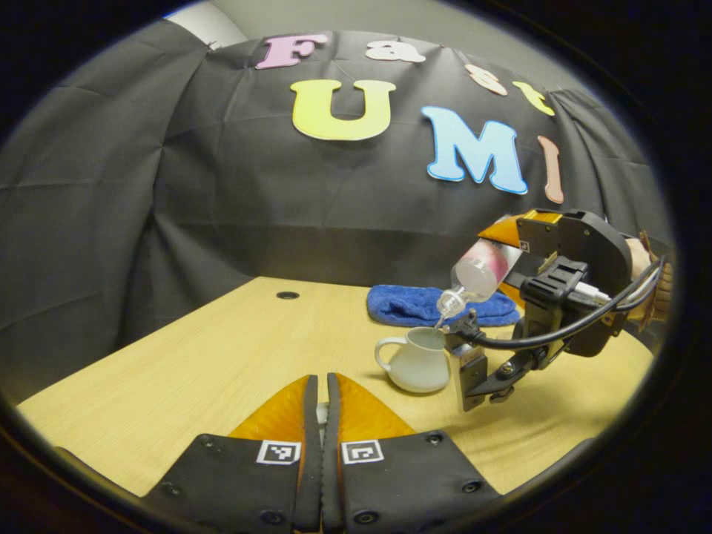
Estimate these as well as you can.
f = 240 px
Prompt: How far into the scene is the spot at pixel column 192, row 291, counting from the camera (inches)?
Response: 26.2 in

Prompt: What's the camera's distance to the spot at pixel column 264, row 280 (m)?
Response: 0.677 m

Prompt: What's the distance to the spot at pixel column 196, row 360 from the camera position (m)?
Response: 0.238 m

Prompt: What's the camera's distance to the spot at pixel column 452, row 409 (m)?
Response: 0.214 m

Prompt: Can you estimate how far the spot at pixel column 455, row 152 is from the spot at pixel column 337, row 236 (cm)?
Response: 49.6 cm

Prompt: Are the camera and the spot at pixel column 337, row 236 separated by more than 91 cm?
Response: no

